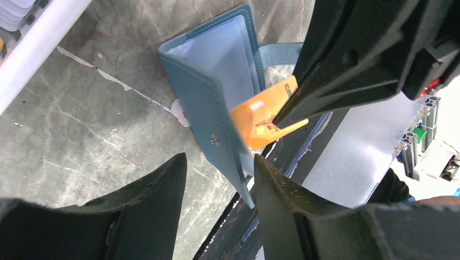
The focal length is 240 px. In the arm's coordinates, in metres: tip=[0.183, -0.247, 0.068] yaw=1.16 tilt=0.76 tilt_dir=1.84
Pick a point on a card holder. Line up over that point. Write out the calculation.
Card holder: pixel (215, 63)
Where the gripper would land: (178, 126)
Offset right in the picture ≈ 0.036 m
Offset up in the picture ≈ 0.048 m
Picture right, in the arm's axes = (cos(yaw), sin(yaw)) = (cos(1.16), sin(1.16)) = (0.399, 0.917)
Picture up, in the arm's axes = (-sin(yaw), cos(yaw)) = (-0.917, 0.399)
Move = offset right × picture right + offset up × picture up = 0.036 × (0.399, 0.917) + 0.048 × (-0.917, 0.399) = (-0.030, 0.052) m
Target = tip + move = (0.183, -0.247) + (-0.030, 0.052) = (0.153, -0.195) m
Length of the move = √((-0.030)² + 0.052²) = 0.060 m
Lined up already (within 0.02 m)? 0.060 ≥ 0.02, so no
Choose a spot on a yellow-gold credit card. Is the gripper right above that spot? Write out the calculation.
Yellow-gold credit card: pixel (253, 115)
Where the gripper would land: (178, 126)
Offset right in the picture ≈ 0.028 m
Offset up in the picture ≈ 0.023 m
Picture right, in the arm's axes = (cos(yaw), sin(yaw)) = (cos(1.16), sin(1.16)) = (0.399, 0.917)
Picture up, in the arm's axes = (-sin(yaw), cos(yaw)) = (-0.917, 0.399)
Move = offset right × picture right + offset up × picture up = 0.028 × (0.399, 0.917) + 0.023 × (-0.917, 0.399) = (-0.010, 0.035) m
Target = tip + move = (0.183, -0.247) + (-0.010, 0.035) = (0.173, -0.212) m
Length of the move = √((-0.010)² + 0.035²) = 0.036 m
Lined up (within 0.02 m)? 0.036 ≥ 0.02, so no
